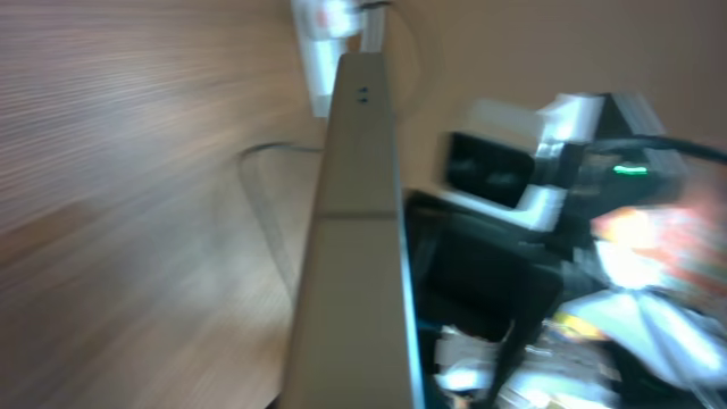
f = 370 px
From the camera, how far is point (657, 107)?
75.4 cm

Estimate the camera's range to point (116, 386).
23.5 cm

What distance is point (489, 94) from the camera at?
81.6 cm

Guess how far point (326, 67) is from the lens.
49.3 cm

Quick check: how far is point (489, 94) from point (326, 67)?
46.4 cm

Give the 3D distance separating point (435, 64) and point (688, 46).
47.6 cm

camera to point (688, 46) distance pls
69.5 cm

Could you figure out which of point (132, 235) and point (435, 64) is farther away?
Point (435, 64)

